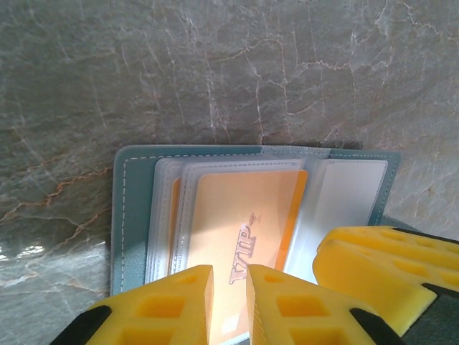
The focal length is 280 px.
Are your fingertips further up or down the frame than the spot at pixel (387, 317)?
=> Up.
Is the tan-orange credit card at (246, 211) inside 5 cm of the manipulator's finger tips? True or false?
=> True.
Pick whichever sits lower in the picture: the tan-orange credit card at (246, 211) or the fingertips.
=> The fingertips.
